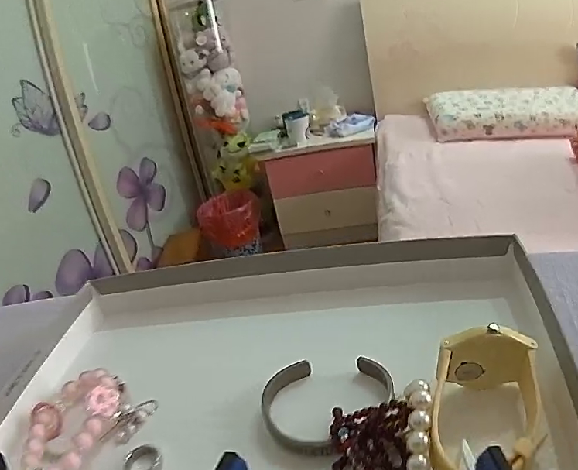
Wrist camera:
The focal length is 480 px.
[request] Which is farther out, the pink nightstand near (322, 192) or the cream watch near (488, 378)?
[reply] The pink nightstand.
[request] How far does the shallow white tray near (196, 351) sit from the pink nightstand near (322, 192)? Give it in centimeters.
[reply] About 162.5 centimetres.
[request] Say how far the point at (502, 461) is from the point at (473, 287). Give it in centimeters.
[reply] About 21.0 centimetres.
[request] What's the front-to-back distance from the point at (209, 432) to the point at (4, 233), relative to the camera? Give it in centimeters.
[reply] About 86.6 centimetres.
[request] what is distance of the shallow white tray near (196, 351) to the camera
Give it in centimeters.
[reply] About 29.3 centimetres.
